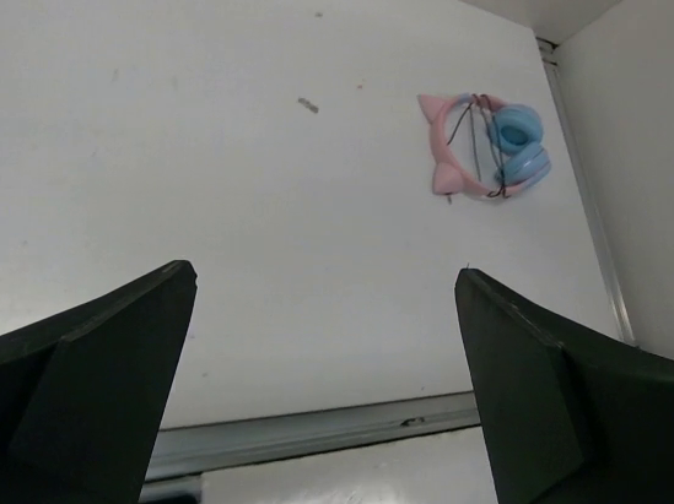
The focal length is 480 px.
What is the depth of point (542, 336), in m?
0.09
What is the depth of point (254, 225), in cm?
55.5
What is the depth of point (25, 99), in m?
0.48
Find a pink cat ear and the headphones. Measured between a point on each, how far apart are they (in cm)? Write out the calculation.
Pink cat ear: at (447, 179), depth ≈ 71.7 cm
Headphones: at (516, 130), depth ≈ 78.6 cm
Difference across the image ≈ 15.4 cm
Depth difference = 78.6 - 71.7 = 6.9 cm
Distance = √(difference across the image² + depth difference²) = √(15.4² + 6.9²) = 16.9 cm
